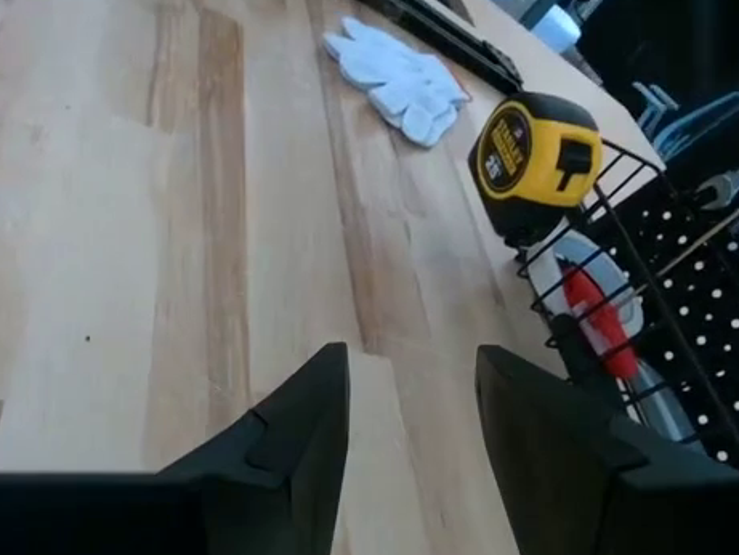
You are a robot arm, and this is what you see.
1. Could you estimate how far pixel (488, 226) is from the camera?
47.1 cm.
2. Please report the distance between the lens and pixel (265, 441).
6.4 cm.
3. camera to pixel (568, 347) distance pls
35.1 cm.
